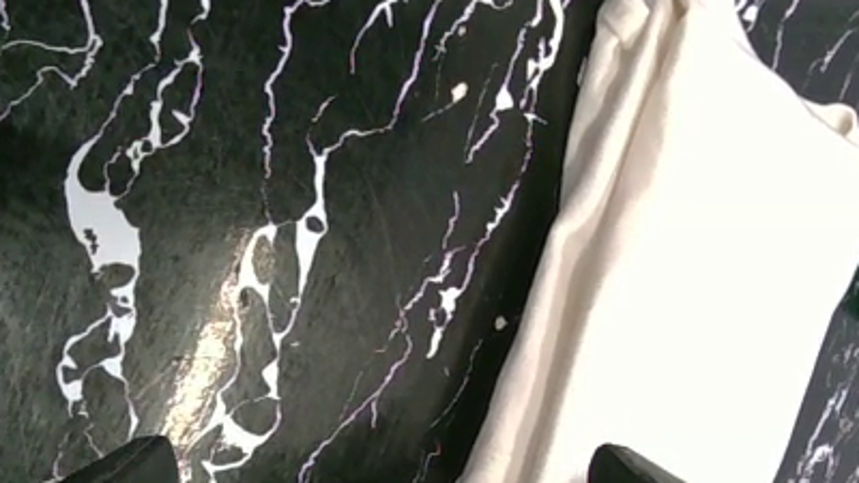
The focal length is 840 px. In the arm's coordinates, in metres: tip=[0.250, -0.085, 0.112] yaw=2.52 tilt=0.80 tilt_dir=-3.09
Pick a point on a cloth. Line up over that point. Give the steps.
Cloth: pixel (724, 200)
Spot straight below the gripper: (140, 299)
Error right in the picture ≈ 0.233 m
Error up in the picture ≈ 0.001 m
Picture right, in the arm's axes = (cos(yaw), sin(yaw)) = (cos(2.52), sin(2.52)) = (-0.813, 0.582)
Picture up, in the arm's axes = (-sin(yaw), cos(yaw)) = (-0.582, -0.813)
Move = error right × picture right + error up × picture up = 0.233 × (-0.813, 0.582) + 0.001 × (-0.582, -0.813) = (-0.190, 0.135) m
Goal = tip + move = (0.250, -0.085) + (-0.190, 0.135) = (0.060, 0.050) m
Distance to move = √((-0.190)² + 0.135²) = 0.233 m
Lined up already (within 0.02 m)? 0.233 ≥ 0.02, so no
